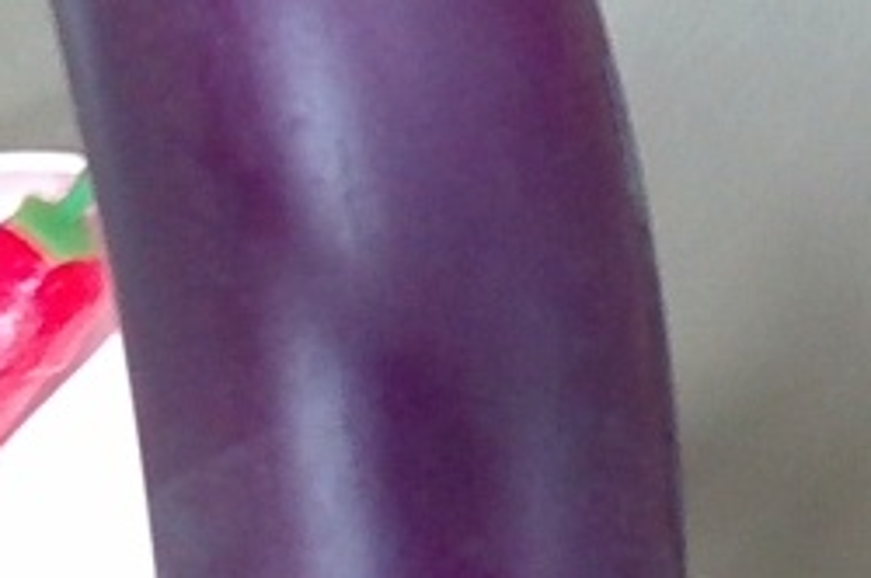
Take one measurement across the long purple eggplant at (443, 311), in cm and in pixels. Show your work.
Physical span ≈ 3.6 cm
Opposite edges: (129, 355), (657, 282)
Apparent span = √((657 − 129)² + (355 − 282)²) = 533 px
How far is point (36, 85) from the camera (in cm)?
32.6
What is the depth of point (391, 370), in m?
0.082
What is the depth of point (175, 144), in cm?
8.3
